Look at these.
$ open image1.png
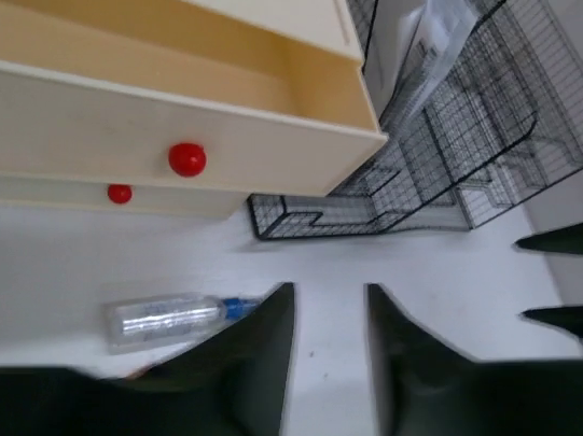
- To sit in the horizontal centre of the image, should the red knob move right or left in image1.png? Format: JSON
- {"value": "right"}
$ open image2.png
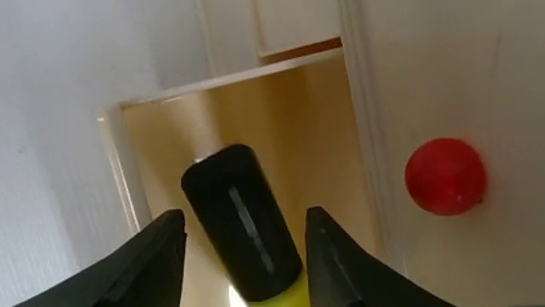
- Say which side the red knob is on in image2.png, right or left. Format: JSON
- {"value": "right"}
